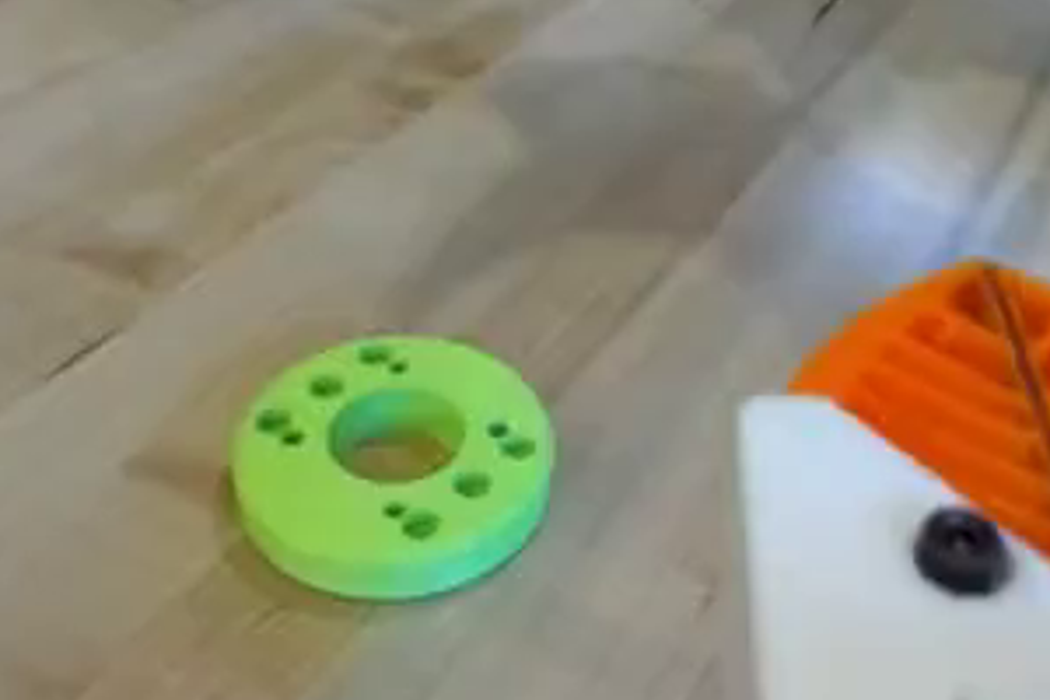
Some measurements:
(1) In the real world, how wide is the lime-green disc located at (397, 442)?
Solution: 8.6 centimeters
(2) Estimate the camera's range to the lime-green disc located at (397, 442).
Solution: 37.7 centimeters
(3) What's the distance from my viewpoint to the dark screw located at (957, 544)?
Solution: 11.3 centimeters
